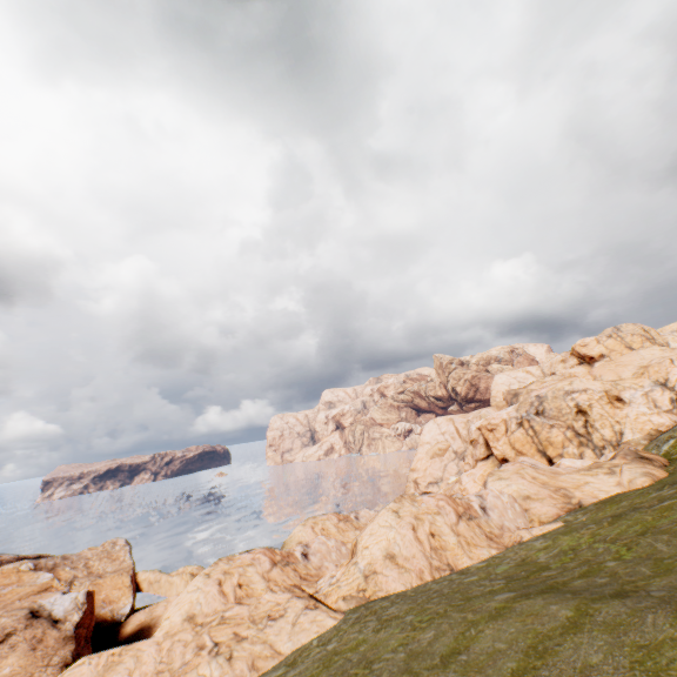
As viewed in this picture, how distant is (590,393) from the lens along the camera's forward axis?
59262 mm

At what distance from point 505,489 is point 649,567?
25.7 m

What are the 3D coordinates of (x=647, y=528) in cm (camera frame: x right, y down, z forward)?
(1736, 1074, 2032)

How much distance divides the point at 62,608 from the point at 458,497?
36.5 metres

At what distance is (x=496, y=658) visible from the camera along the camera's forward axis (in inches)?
443

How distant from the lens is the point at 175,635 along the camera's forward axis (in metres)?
22.1

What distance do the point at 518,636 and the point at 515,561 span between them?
14.5m

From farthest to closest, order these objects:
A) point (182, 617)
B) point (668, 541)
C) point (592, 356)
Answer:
point (592, 356) → point (182, 617) → point (668, 541)

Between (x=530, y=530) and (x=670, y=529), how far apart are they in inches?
523

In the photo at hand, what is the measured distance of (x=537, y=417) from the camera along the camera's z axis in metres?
61.3

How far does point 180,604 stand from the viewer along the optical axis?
28.3 m

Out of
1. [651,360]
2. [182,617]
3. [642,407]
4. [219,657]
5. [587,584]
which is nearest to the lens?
[587,584]

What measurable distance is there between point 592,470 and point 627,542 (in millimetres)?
25580

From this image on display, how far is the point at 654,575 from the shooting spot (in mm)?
14335

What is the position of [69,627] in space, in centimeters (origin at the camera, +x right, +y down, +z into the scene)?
(-2197, 2383, 3119)

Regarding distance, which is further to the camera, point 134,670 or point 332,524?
point 332,524

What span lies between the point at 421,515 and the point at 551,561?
10.4m

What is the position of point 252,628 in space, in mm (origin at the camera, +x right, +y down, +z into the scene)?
(-4969, 16942, 21724)

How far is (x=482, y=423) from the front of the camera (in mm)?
70171

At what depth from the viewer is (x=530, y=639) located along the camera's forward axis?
11.5 metres

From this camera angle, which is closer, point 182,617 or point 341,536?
point 182,617

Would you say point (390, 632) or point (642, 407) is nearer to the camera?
point (390, 632)

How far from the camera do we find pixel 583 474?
136 ft
